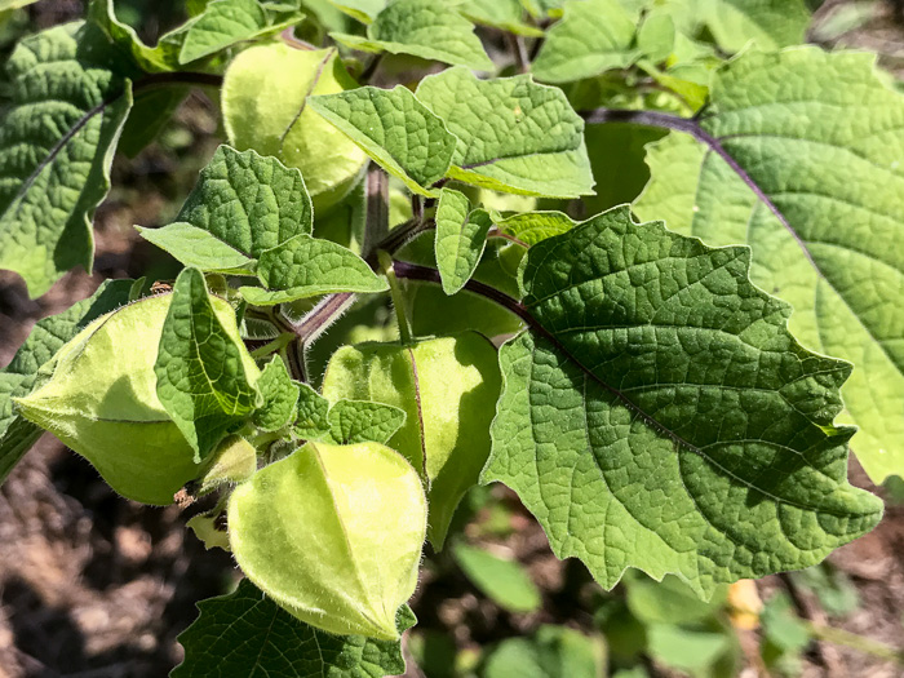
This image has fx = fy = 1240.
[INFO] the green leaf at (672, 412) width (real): 5 centimeters
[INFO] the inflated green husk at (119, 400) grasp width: 3 centimeters
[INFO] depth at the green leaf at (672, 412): 20 centimeters
